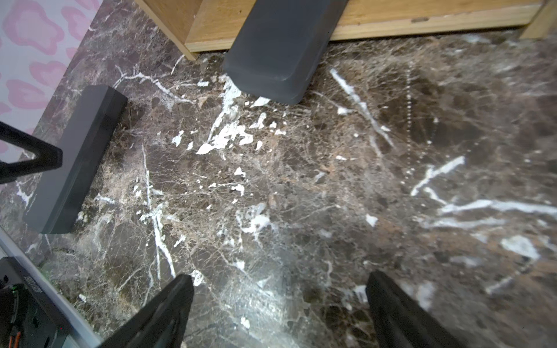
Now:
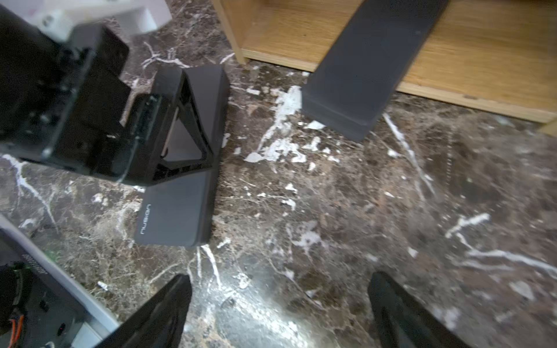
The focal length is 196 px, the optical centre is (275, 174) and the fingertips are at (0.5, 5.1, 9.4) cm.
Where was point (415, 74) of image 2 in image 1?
[353, 14]
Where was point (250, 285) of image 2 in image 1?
[204, 282]
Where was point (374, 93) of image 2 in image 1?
[296, 44]
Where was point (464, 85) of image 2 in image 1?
[410, 8]
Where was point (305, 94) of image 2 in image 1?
[226, 66]
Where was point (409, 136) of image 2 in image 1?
[359, 87]
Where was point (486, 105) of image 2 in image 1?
[442, 23]
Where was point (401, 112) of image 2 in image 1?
[349, 63]
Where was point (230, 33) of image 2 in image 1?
[166, 31]
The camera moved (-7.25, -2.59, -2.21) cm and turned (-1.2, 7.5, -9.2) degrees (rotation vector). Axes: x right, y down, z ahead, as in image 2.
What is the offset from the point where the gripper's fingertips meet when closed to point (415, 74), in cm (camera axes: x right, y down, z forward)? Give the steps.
Match in image 1: (353, 14)
Lens distortion: small
Corrected for the turn = (353, 14) rotated by (1.2, -7.5, 9.2) degrees = (349, 27)
Disparity in x = 349 - 415 = -66 px
Pixels from centre = 349 - 275 = 74 px
Depth = (focal length * move right - pixels from centre * move ahead) / disparity = (196 * (-7.25) - 74 * (-2.21)) / (-66) = (-1421 - (-163.54)) / (-66) = -1257.46 / (-66) = 19.1 cm
Right of the camera: about 13.7 cm
Down from the camera: about -9.1 cm
From the fingertips = (right, down, depth) - fingertips = (13.7, -9.1, 19.1) - (0.5, 5.1, 9.4) = (13.2, -14.2, 9.7) cm
If I closed now, would that point be between the fingertips? no
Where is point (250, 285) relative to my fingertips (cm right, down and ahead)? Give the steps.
Match in image 1: (204, 282)
Lens distortion: small
Corrected for the turn = (204, 282) rotated by (1.2, -7.5, 9.2) degrees = (157, 268)
Disparity in x = 157 - 250 = -93 px
Pixels from centre = 157 - 275 = -118 px
Depth = (focal length * move right - pixels from centre * move ahead) / disparity = (196 * (-7.25) - (-118) * (-2.21)) / (-93) = (-1421 - 260.78) / (-93) = -1681.78 / (-93) = 18.1 cm
Right of the camera: about -2.3 cm
Down from the camera: about 9.6 cm
From the fingertips = (right, down, depth) - fingertips = (-2.3, 9.6, 18.1) - (0.5, 5.1, 9.4) = (-2.8, 4.5, 8.7) cm
If I closed now, would that point be between the fingertips? no
